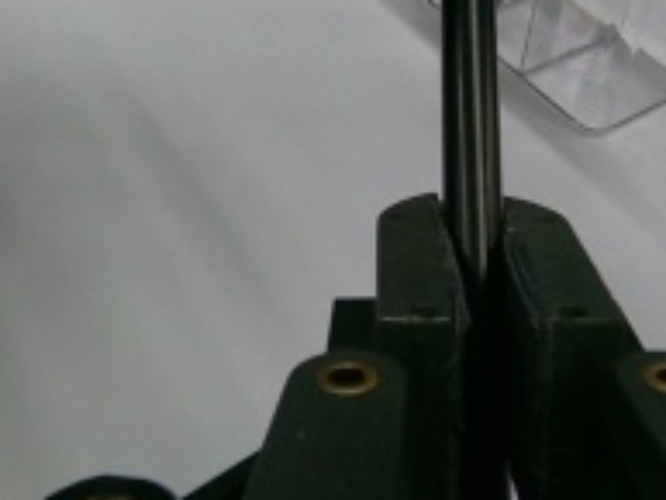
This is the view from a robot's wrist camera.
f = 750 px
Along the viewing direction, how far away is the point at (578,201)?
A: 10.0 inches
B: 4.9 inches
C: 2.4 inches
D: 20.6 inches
A: 10.0 inches
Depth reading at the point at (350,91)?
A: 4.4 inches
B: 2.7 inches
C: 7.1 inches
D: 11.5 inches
D: 11.5 inches
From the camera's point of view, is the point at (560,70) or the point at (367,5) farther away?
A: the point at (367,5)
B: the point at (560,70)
A: the point at (367,5)
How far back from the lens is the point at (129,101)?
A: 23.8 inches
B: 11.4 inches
B: 11.4 inches
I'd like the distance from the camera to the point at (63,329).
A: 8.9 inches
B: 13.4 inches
A: 8.9 inches
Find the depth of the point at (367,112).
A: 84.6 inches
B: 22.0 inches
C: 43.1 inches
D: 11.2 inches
D: 11.2 inches
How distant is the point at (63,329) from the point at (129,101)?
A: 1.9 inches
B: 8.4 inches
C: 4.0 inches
C: 4.0 inches
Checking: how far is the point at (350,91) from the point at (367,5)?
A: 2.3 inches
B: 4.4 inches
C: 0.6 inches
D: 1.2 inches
A: 2.3 inches
